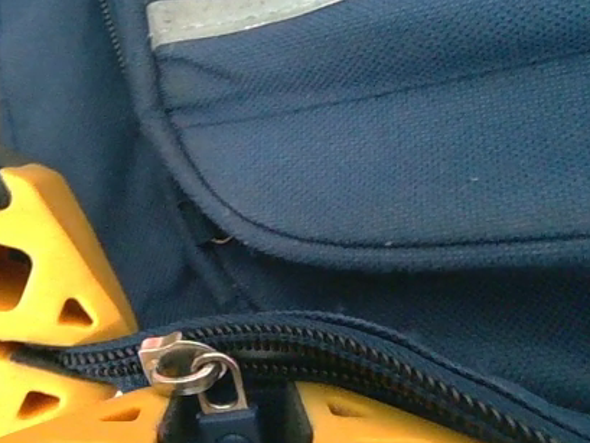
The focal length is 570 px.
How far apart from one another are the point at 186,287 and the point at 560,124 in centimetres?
8.3

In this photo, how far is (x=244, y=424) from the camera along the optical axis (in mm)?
86

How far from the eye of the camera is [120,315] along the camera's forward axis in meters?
0.09

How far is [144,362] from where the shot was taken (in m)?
0.08

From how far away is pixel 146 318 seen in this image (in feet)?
0.44

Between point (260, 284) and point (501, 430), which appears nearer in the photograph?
point (501, 430)

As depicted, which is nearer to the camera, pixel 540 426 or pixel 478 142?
pixel 540 426

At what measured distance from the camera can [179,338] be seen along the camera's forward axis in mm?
84

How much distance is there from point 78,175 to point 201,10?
0.207 feet

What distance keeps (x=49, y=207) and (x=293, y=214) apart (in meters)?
0.04

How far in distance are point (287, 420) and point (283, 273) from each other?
3.5 cm

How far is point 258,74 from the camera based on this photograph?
0.334ft

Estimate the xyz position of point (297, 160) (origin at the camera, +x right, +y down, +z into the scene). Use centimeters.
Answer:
(0.0, -1.1, 10.2)

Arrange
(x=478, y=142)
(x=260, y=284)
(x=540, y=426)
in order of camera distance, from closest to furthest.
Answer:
(x=540, y=426)
(x=478, y=142)
(x=260, y=284)

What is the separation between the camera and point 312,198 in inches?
3.91

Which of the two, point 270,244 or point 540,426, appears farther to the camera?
point 270,244

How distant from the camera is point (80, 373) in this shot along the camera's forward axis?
3.58 inches

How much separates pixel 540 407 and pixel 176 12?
3.47 inches

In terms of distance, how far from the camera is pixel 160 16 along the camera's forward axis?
0.11 m

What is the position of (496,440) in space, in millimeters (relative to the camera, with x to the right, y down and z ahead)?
(24, 27, 73)

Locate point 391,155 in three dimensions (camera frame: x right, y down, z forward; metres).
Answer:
(0.016, -0.011, 0.098)

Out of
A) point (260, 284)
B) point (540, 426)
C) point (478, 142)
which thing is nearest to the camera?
point (540, 426)

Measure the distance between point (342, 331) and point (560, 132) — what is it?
1.80 inches
